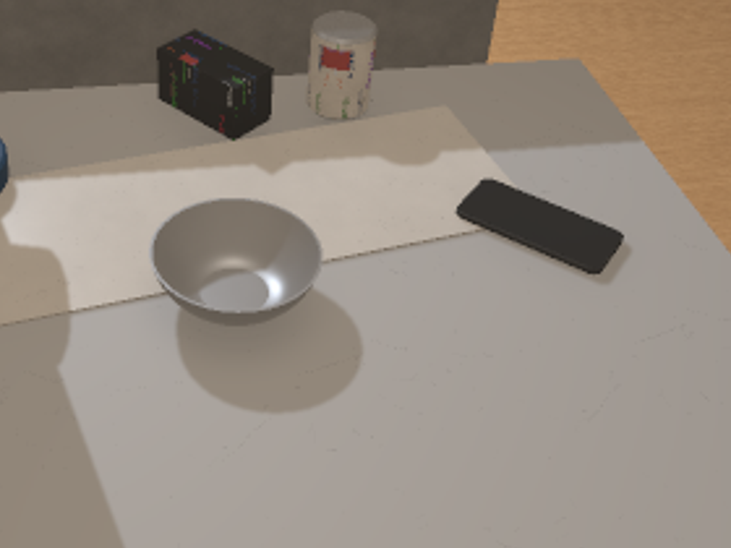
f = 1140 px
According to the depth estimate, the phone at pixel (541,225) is 1.21 m from the camera.
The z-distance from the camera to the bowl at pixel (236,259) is 1.12 m.
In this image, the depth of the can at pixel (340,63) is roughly 1.28 m.
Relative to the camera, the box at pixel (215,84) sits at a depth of 1.25 m.
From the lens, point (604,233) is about 1.21 m away.
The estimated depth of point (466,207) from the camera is 1.22 m.
